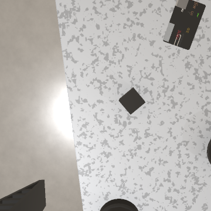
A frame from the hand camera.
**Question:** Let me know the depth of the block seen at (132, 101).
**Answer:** 15.7 inches

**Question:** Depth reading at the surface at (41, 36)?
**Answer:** 41.3 inches

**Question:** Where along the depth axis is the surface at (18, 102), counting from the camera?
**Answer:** 43.7 inches

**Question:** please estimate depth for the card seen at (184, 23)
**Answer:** 15.6 inches

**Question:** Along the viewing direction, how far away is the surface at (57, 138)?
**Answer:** 44.0 inches

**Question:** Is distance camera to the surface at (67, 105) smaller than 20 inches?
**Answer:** No

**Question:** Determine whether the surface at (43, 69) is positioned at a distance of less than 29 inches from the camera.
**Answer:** No

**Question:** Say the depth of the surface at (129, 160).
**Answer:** 17.6 inches

